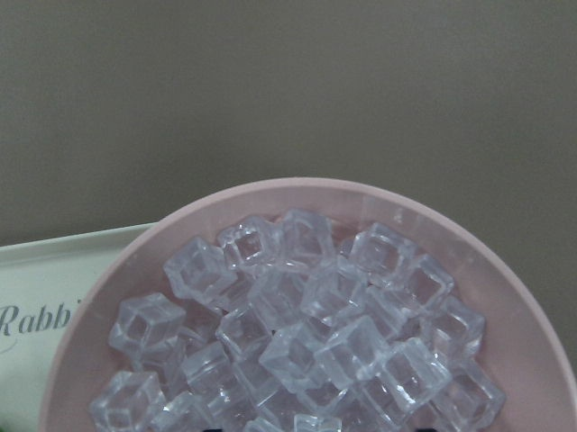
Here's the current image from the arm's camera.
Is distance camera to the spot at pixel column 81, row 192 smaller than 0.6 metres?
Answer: yes
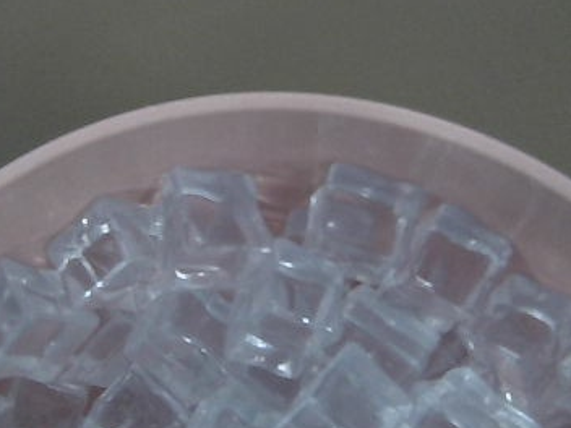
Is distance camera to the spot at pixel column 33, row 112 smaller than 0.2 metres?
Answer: no
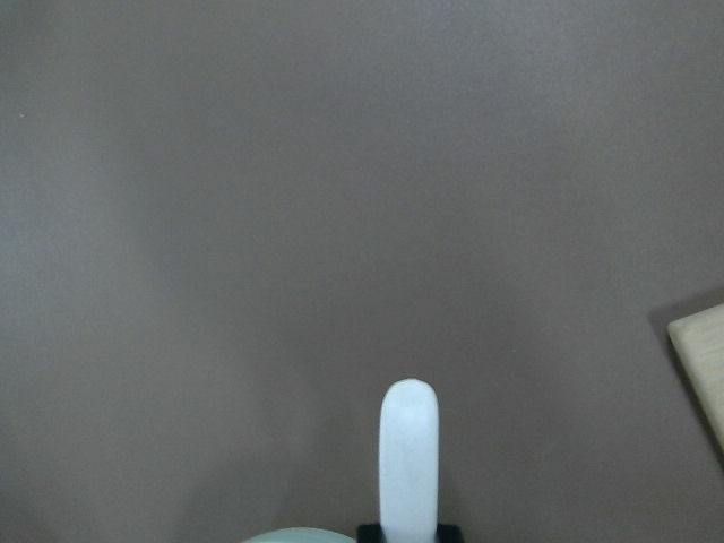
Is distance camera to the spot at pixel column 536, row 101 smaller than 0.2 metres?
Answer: no
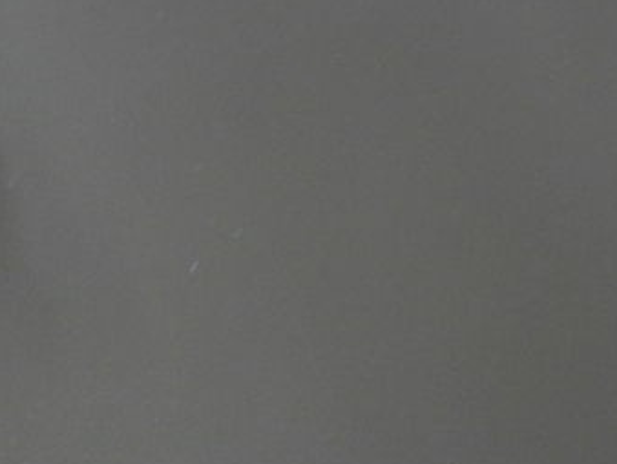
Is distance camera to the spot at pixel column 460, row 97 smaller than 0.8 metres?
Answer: yes
